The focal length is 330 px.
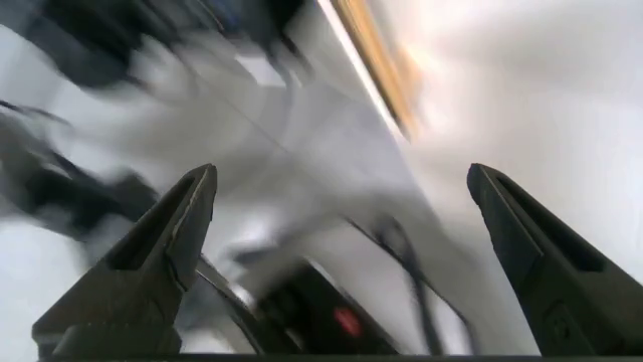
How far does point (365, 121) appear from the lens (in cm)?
93.9

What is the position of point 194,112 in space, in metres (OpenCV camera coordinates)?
(-0.272, -0.145, 0.714)

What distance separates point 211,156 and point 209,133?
59 mm

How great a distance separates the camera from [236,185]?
2.900ft

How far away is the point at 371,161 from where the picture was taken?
88.9 centimetres

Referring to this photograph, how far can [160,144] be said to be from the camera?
0.709 metres

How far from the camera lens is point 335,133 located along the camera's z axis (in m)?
0.974

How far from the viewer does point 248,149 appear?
836mm

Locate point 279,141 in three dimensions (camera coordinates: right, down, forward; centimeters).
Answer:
(-10.8, -10.2, 88.5)

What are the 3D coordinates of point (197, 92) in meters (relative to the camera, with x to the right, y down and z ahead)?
(-0.259, -0.184, 0.695)

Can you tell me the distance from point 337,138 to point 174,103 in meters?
0.451

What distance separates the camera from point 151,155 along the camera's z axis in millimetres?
714

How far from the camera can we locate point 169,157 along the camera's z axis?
28.97 inches

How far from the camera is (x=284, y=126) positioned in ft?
2.840

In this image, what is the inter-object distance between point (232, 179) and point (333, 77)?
375mm

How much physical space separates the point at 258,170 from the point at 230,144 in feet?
0.410
